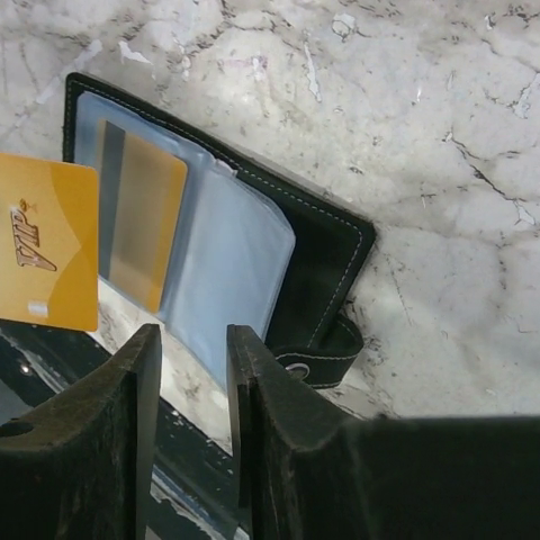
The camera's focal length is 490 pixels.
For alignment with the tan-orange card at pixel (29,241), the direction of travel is left.
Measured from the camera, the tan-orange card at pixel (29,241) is 186 mm away.
